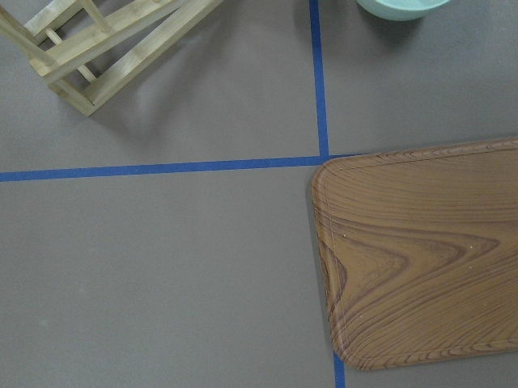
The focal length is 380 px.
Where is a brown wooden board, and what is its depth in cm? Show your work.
Pixel: (418, 225)
Edges: (413, 151), (437, 360)
Apparent span = √((437 - 413)² + (360 - 151)²) = 210 px
True span ≈ 21.2 cm
Depth = focal length × true span / apparent span = 380 × 21.2 / 210 = 38.4 cm
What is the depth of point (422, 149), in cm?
39.7
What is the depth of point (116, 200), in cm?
40.5
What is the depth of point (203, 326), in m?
0.390
